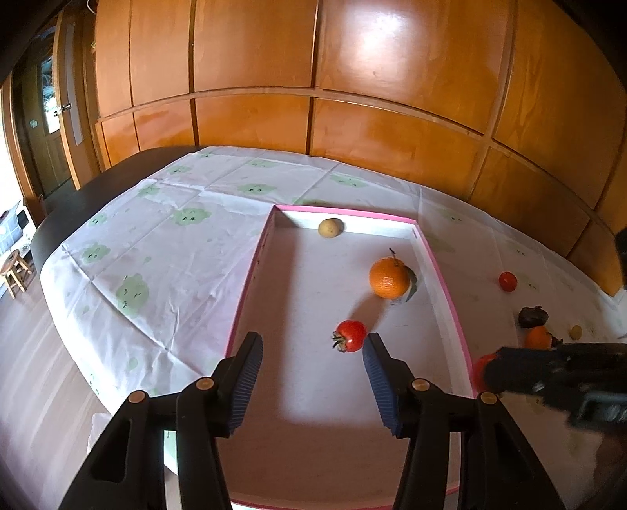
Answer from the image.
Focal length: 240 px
**Question:** How far from the camera would you say the orange @ (389, 277) is? Use a full sentence.
**Answer:** From the viewpoint of this photo, the orange @ (389, 277) is 8.3 inches away.

**Question:** please estimate depth for the small yellowish-brown fruit @ (331, 228)
Use a full sentence.
**Answer:** Looking through the camera, the small yellowish-brown fruit @ (331, 228) is about 11.0 inches away.

**Question:** Which is farther from the spot the photo was taken from, the point at (294, 117) or the small tomato @ (350, 336)? Use a full sentence.
**Answer:** Checking the point at (294, 117) against the small tomato @ (350, 336), the farther from the camera turns out to be the point at (294, 117).

**Question:** Is the point at (200, 401) out past 1 inch from the camera? Reply YES or NO.
**Answer:** YES.

**Question:** Along the camera's depth axis, how much farther is the point at (419, 122) than the point at (490, 339)? Use a full sentence.
**Answer:** The offset in depth of the point at (419, 122) relative to the point at (490, 339) is 6.8 inches.

